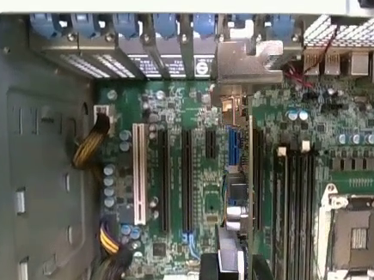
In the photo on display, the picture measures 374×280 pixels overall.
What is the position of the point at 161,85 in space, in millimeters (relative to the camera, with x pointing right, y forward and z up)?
(-22, 299, 47)

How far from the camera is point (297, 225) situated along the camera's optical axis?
29.2 centimetres

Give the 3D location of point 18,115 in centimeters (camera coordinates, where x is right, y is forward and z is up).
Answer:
(-8.7, 18.2, 1.2)

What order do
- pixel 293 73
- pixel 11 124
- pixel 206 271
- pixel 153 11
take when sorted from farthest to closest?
pixel 293 73, pixel 11 124, pixel 153 11, pixel 206 271

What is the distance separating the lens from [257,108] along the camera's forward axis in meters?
0.296

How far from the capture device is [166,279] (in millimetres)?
296

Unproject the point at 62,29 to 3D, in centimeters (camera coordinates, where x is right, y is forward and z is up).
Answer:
(-6.6, 18.7, 5.9)

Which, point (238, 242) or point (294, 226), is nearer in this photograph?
point (238, 242)

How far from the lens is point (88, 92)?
29.1 cm

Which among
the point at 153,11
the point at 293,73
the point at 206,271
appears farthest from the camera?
the point at 293,73

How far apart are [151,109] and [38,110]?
0.364 ft

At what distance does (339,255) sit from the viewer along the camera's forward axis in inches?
11.54

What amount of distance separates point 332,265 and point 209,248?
0.372 feet

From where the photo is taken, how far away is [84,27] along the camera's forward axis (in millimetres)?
178

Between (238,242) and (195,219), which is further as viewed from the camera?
(195,219)

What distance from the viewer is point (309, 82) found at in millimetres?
292

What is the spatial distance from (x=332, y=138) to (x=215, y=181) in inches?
4.37

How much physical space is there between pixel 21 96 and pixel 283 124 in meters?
0.205

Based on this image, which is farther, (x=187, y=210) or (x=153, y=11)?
(x=187, y=210)

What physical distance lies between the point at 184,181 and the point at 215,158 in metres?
0.033

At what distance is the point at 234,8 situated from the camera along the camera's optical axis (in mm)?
145

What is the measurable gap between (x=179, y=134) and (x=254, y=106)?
7.0 cm

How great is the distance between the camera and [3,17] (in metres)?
0.169
